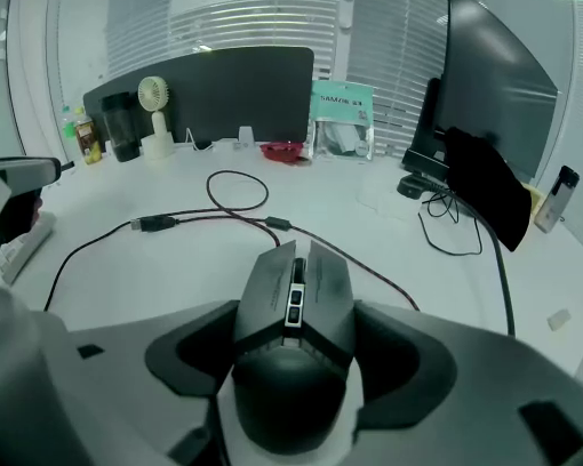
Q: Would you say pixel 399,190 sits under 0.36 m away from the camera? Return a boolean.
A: True
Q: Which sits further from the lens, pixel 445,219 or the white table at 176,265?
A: Pixel 445,219.
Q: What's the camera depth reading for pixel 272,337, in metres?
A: Approximately 0.090 m.
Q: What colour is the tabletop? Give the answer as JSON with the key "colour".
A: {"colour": "white"}
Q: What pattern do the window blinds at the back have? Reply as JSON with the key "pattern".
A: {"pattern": "horizontal stripes"}
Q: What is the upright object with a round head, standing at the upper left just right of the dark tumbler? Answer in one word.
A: Fan
